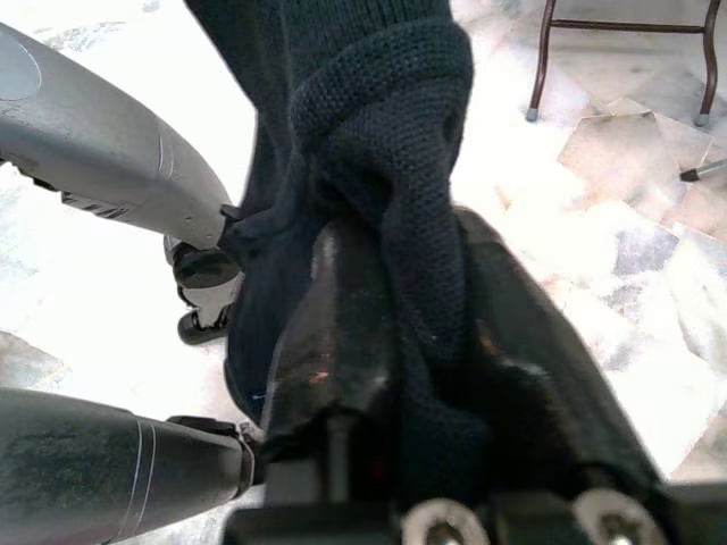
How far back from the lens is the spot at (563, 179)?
around 103.4 centimetres

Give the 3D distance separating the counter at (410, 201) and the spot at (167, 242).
I can't tell, because I don't see any counter.

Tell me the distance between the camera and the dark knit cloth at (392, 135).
around 6.0 centimetres

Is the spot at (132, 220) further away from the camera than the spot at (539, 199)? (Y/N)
N

